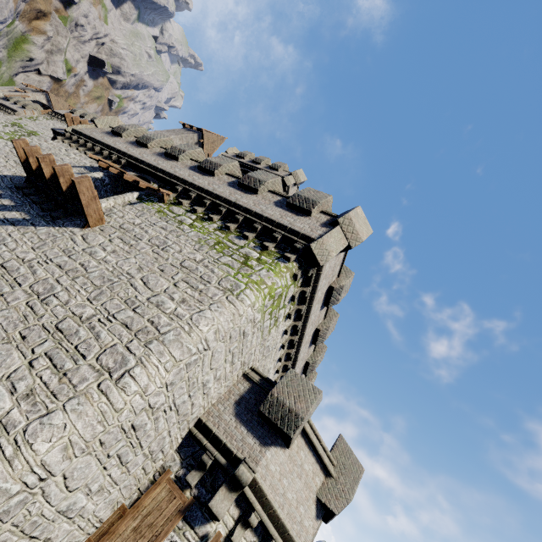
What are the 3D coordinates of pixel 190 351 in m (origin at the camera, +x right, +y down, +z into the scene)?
(-2.01, 1.99, 6.73)

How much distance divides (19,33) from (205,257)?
78.2m

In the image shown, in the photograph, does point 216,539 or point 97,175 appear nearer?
point 216,539

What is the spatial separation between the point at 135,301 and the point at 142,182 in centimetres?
842

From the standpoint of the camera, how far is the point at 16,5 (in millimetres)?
46562

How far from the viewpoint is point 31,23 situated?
54406mm

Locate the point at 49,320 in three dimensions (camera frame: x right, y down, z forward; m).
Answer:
(-5.45, 1.22, 6.66)

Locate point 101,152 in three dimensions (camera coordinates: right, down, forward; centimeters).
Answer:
(-1012, -704, 1616)

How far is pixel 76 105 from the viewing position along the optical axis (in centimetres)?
7462

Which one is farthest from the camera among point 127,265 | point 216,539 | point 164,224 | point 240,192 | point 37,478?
point 240,192

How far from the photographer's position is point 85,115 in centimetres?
3666

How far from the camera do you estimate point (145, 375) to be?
5965mm

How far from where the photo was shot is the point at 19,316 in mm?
6668

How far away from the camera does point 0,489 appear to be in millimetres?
4281

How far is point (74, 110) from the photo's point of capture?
38219 millimetres

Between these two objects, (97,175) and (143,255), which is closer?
(143,255)

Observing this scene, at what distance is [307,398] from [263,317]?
3.01 meters

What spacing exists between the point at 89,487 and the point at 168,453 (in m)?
2.53

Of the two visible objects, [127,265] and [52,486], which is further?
[127,265]

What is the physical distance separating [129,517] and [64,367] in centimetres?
453

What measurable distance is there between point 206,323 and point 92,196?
261 inches

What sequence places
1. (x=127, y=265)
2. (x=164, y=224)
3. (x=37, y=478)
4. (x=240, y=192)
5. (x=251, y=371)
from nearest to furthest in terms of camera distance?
(x=37, y=478), (x=127, y=265), (x=251, y=371), (x=164, y=224), (x=240, y=192)

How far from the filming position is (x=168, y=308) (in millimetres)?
7371
